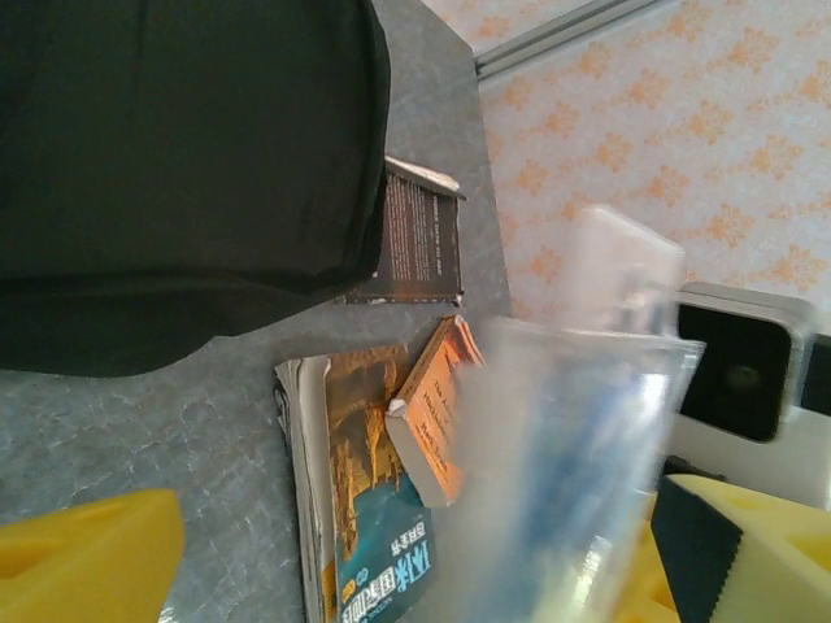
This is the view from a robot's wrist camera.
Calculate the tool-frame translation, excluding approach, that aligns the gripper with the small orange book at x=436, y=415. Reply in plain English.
Aligning the claw with the small orange book at x=436, y=415 in the gripper's own frame takes 1.9cm right and 21.8cm down.

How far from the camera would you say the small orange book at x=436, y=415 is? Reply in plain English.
The scene depth at the small orange book at x=436, y=415 is 46.9cm.

